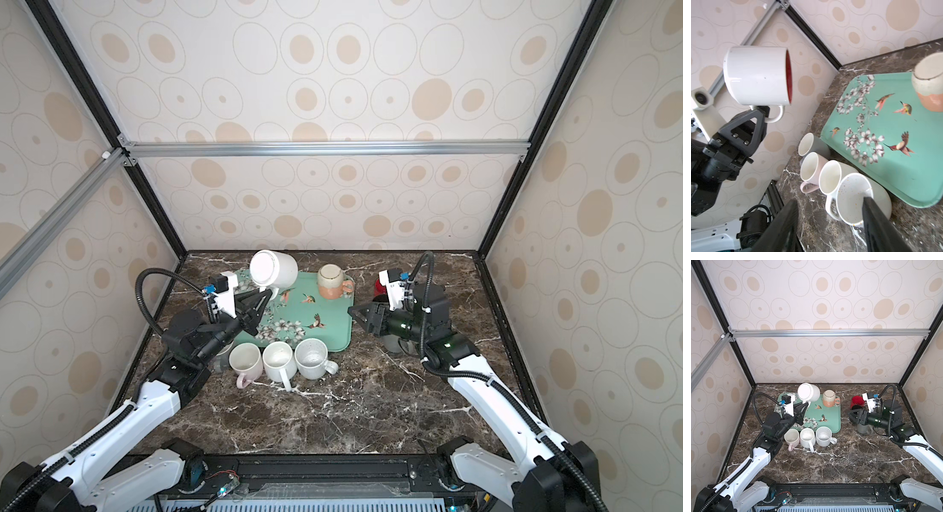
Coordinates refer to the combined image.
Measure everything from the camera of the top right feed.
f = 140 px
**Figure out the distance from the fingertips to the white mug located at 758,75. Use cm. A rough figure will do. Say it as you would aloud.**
eighteen centimetres

